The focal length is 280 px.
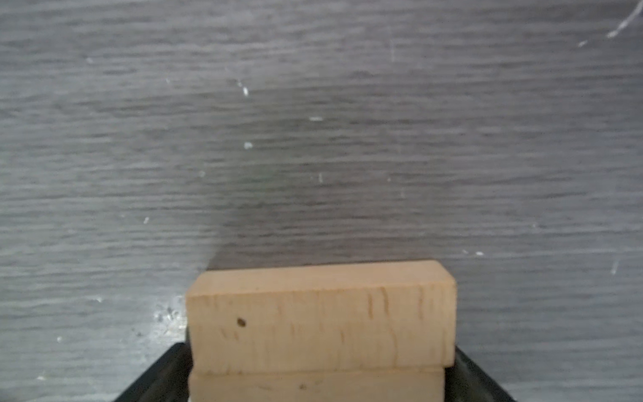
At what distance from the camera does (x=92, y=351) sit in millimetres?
98

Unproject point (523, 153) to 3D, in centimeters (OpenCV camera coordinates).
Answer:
(6.0, -1.3, 8.4)

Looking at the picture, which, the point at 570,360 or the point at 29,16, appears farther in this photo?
the point at 570,360

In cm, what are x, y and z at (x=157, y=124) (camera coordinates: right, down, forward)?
(-4.9, -2.1, 8.3)

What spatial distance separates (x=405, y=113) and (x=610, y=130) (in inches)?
2.35

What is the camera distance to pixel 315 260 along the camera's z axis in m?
0.09

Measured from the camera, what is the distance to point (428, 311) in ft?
0.26

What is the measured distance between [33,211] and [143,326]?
49 millimetres

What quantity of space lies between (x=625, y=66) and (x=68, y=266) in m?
0.18

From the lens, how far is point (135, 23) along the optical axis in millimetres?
77

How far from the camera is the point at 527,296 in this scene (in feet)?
0.31

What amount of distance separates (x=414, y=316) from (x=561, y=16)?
0.284 feet

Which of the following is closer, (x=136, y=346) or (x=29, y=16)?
(x=29, y=16)

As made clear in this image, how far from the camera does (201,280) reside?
0.09m

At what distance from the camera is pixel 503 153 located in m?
0.08

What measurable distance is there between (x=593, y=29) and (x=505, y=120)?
0.03 meters

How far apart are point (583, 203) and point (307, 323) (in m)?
0.09

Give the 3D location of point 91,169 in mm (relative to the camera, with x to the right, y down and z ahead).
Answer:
(-70, -9, 85)

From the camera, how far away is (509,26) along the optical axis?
7.8 centimetres

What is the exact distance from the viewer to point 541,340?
9.6cm
